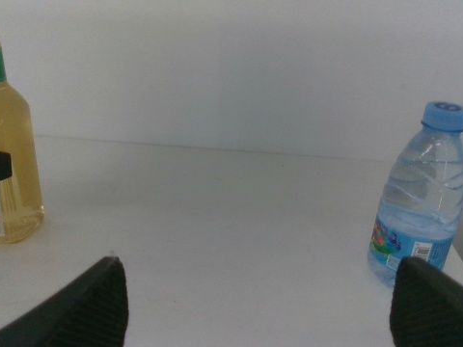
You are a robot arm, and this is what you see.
1. am i left of the bottle located at (422, 197)
Return a boolean.
True
2. Looking down the gripper's axis, how far ahead of the tips is the bottle located at (422, 197)? (in inches)
Estimated 9.0 inches.
